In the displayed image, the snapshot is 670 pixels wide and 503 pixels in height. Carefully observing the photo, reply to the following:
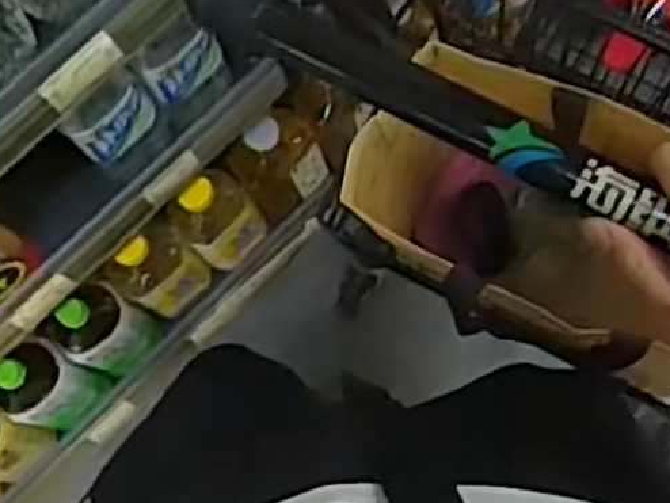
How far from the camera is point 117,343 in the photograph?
1.192 metres

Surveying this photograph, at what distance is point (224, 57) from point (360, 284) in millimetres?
496

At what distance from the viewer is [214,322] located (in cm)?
133.3

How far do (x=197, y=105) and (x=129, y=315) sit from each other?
312 millimetres

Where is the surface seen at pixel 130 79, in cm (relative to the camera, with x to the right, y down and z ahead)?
(-17.1, -14.6, 86.2)

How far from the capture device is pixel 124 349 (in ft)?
3.984

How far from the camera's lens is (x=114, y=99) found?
0.865m

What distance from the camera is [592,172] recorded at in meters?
0.442

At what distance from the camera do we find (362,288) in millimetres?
1388

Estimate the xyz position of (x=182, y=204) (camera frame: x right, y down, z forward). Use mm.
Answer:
(-169, -53, 1135)

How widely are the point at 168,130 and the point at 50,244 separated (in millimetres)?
157

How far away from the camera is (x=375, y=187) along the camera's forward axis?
0.723 m

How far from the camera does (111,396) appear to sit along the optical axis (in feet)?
4.166

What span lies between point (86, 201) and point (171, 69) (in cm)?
17.3

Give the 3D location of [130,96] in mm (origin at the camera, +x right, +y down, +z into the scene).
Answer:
(-175, -133, 880)

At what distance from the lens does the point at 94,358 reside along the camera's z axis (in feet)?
3.876
